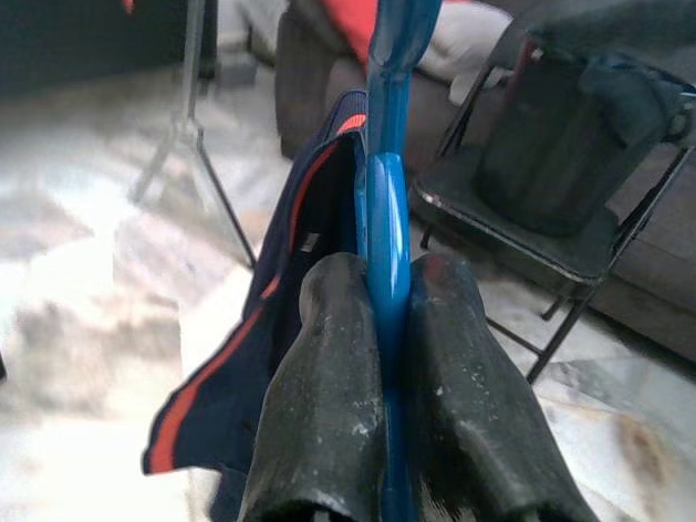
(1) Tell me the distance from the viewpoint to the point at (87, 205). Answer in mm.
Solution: 1125 millimeters
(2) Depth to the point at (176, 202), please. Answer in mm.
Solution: 1213 millimeters
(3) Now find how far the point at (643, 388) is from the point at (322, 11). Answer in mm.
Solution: 1280 millimeters
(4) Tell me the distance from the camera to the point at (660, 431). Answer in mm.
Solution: 1005 millimeters
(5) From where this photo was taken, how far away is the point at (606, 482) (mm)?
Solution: 880 millimeters
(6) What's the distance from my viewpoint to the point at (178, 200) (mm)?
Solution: 1223 millimeters
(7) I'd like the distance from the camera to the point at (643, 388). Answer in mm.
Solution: 1096 millimeters
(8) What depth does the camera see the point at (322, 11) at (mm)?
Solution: 1194 millimeters
